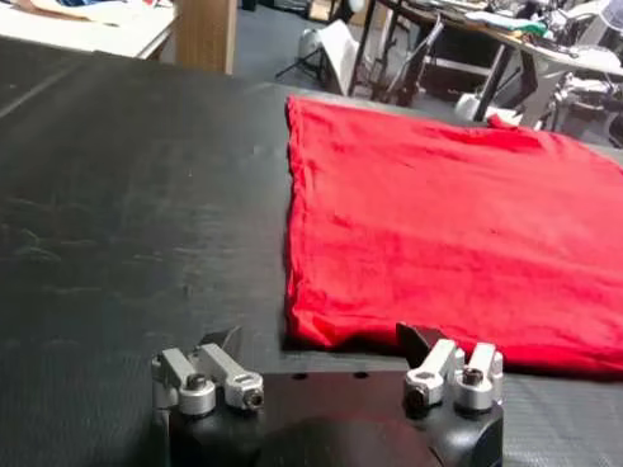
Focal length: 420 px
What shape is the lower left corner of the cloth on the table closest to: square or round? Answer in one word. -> Square
Could you tell me how far apart the surface at <81, 24> and the spot located at <470, 216> really are? -> 0.670 m.
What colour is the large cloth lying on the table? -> The cloth is bright red.
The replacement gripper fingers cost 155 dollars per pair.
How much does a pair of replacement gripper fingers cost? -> 155 dollars
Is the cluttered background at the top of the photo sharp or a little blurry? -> A little blurry
